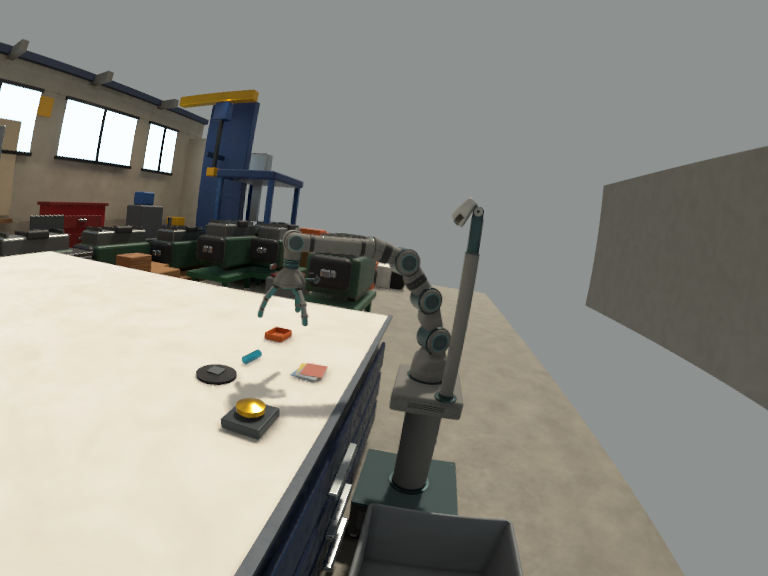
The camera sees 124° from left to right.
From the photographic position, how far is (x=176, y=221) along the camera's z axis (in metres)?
8.941

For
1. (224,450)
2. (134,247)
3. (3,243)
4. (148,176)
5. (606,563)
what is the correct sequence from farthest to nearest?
(148,176) → (134,247) → (3,243) → (606,563) → (224,450)

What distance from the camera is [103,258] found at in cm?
453.8

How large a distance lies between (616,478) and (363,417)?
2028 mm

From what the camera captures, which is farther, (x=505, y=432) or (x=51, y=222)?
(x=51, y=222)

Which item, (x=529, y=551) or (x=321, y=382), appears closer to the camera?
(x=321, y=382)

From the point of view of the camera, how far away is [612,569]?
1189 mm

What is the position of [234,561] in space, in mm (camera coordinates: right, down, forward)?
(-278, 509, 480)

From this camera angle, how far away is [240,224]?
6191 mm

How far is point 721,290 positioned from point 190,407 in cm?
773.1

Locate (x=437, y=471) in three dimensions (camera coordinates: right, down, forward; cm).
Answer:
(28.7, 98.5, 171.6)

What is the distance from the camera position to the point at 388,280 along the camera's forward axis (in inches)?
346.38

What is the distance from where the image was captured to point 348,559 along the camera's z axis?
134.1 centimetres

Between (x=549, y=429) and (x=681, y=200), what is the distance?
273.19 inches

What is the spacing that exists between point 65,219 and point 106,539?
301.57 inches

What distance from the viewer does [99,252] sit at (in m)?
4.431

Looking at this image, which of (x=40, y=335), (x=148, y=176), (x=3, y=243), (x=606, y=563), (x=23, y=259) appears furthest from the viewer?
(x=148, y=176)

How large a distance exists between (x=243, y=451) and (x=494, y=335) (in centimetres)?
543.6

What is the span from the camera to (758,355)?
3.295 meters

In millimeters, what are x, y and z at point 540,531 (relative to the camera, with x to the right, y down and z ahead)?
(901, 1402, 1566)

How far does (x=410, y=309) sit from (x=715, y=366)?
6174mm

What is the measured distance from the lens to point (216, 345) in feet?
4.908

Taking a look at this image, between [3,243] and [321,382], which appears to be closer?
[321,382]
